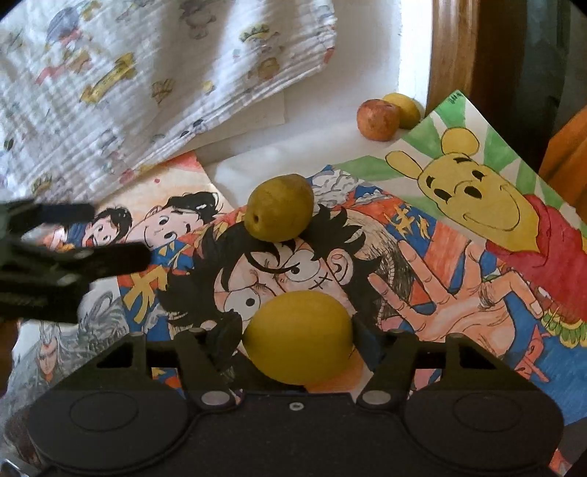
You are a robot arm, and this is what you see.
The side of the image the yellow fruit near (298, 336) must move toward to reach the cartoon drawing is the right.
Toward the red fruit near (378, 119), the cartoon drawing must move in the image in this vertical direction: up.
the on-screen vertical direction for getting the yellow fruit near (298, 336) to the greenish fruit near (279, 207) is up
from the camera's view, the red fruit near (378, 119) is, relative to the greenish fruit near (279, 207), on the right.
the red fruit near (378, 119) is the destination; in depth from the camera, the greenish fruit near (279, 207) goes farther
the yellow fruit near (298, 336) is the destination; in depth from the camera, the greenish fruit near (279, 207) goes closer
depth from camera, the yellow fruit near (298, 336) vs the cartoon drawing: closer
